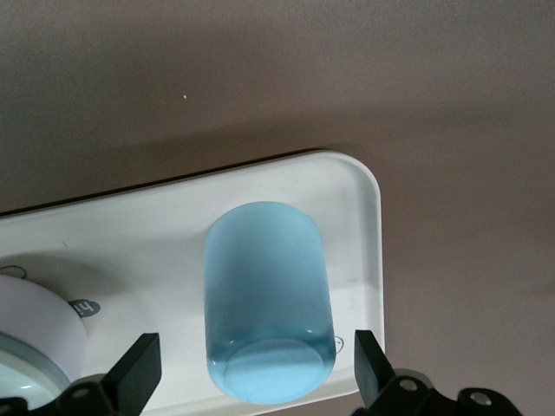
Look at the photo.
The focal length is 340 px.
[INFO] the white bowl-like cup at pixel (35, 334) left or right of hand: left
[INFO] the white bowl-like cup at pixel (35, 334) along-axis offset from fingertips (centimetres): 1.1
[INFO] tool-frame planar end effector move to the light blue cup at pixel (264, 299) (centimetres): right by 0.4 / up by 2.7
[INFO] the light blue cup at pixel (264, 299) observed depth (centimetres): 14.1
